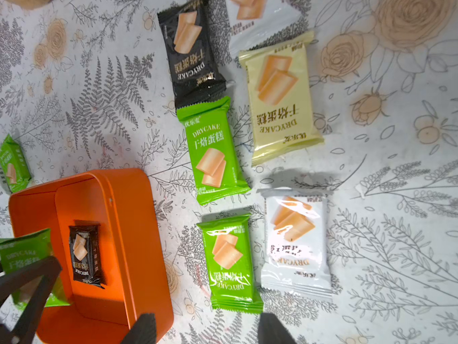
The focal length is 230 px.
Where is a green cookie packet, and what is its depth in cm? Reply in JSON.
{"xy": [21, 250], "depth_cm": 21.0}
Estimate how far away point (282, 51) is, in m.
0.161
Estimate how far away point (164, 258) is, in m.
0.256
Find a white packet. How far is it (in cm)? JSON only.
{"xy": [258, 19], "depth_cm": 16.5}
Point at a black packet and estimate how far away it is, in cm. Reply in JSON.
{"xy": [197, 79], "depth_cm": 19.3}
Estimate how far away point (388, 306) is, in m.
0.165
